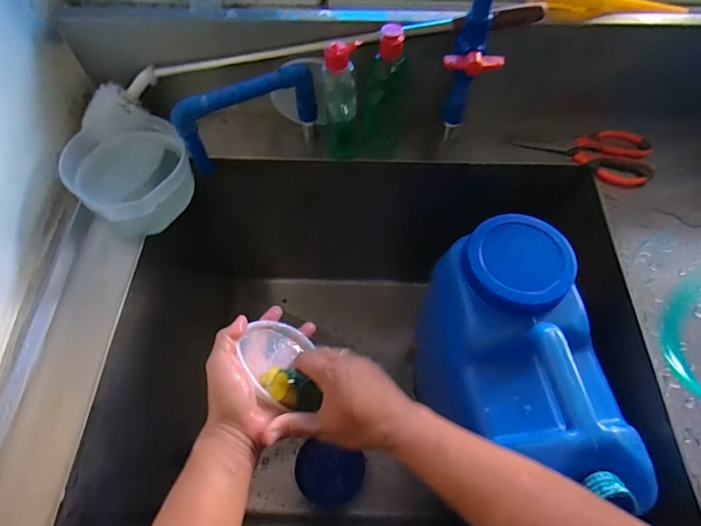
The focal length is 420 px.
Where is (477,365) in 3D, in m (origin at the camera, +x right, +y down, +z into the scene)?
(0.145, 0.116, 0.472)

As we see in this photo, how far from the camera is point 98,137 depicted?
0.532 metres

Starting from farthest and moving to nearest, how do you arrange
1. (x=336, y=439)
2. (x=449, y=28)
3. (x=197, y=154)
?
1. (x=197, y=154)
2. (x=449, y=28)
3. (x=336, y=439)

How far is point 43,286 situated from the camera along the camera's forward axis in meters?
0.494

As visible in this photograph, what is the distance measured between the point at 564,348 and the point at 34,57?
697 mm

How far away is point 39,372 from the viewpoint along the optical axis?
0.456 meters

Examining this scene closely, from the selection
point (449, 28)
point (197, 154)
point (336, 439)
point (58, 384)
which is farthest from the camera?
point (197, 154)

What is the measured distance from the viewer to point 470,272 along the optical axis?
47.3 centimetres

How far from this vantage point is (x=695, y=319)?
479 millimetres

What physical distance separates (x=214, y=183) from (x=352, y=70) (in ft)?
1.451

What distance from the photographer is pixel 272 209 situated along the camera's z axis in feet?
3.009

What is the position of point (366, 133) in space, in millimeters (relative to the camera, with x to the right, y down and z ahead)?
(23, -187, 599)

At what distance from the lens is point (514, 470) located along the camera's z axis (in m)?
0.321

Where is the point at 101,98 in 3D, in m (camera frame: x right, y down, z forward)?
(-0.325, -0.215, 0.541)

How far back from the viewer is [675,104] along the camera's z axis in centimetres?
64.8

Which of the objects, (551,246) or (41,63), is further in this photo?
(41,63)

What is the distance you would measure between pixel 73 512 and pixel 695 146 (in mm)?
949

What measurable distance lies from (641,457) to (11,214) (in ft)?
2.323

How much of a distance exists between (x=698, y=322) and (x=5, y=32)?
0.863m

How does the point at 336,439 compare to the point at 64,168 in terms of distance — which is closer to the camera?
the point at 336,439

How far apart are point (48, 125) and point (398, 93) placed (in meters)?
0.457

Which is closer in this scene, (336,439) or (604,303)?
(336,439)

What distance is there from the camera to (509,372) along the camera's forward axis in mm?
462
